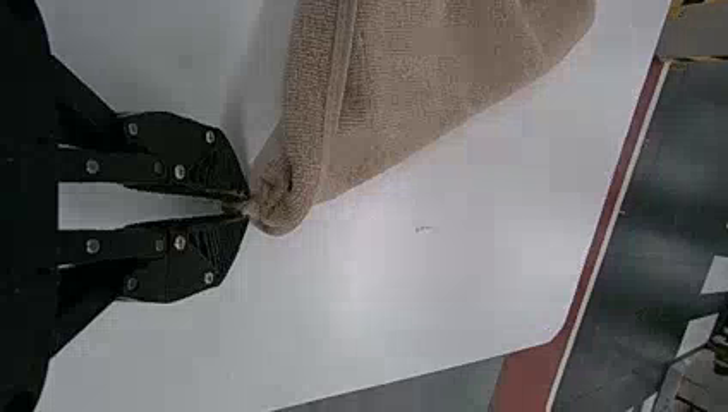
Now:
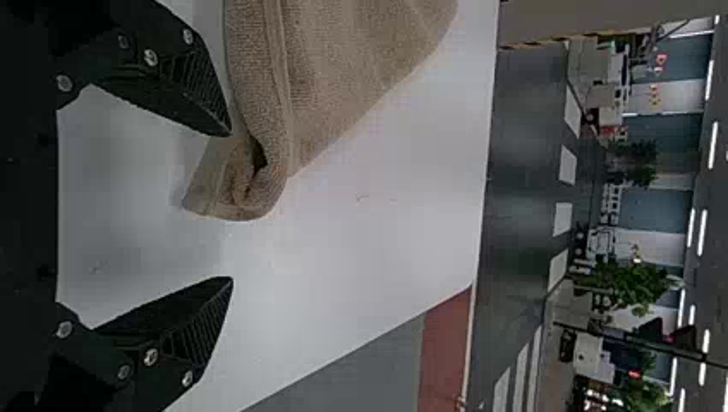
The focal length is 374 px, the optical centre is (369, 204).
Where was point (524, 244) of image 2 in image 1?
[655, 294]
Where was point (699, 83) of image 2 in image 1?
out of view
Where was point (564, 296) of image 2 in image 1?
[697, 368]
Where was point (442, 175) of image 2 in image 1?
[536, 215]
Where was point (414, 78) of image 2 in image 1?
[521, 99]
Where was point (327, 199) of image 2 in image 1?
[377, 226]
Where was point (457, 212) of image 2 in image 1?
[550, 258]
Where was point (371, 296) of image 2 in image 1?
[414, 335]
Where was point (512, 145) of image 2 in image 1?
[665, 176]
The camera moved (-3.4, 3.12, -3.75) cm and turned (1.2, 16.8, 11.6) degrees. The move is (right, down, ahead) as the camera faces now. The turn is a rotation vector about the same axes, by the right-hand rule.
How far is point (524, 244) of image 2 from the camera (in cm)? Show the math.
Same point in image 1: (655, 294)
Lens distortion: small
Without the rotation = (655, 294) rotated by (-1.2, -16.8, -11.6) degrees = (521, 247)
Disparity in x = 521 - 524 = -3 px, too small to triangulate
Depth: about 441.3 cm
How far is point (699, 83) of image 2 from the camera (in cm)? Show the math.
Same point in image 1: out of view, so can't triangulate
Depth: about 973.1 cm
